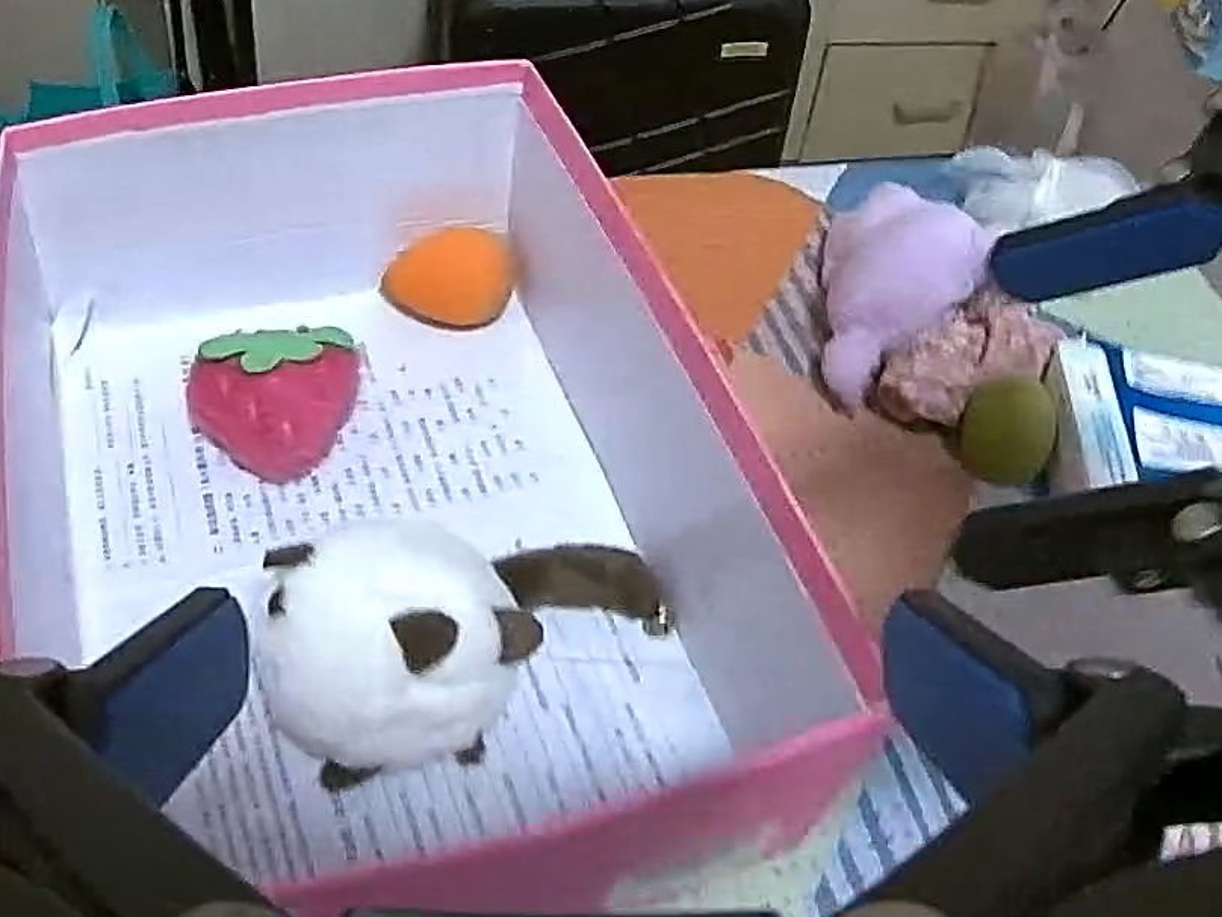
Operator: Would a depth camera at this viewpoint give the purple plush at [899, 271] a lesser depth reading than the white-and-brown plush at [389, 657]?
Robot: No
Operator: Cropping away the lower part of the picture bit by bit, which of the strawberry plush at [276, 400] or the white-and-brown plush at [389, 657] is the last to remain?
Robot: The strawberry plush
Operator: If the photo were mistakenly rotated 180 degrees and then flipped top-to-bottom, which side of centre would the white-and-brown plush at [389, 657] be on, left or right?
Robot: Right
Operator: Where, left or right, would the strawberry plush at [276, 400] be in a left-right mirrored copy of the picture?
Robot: Right
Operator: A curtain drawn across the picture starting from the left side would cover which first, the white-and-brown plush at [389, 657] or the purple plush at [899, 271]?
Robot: The white-and-brown plush
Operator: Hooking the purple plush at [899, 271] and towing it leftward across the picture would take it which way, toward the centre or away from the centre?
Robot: Toward the centre
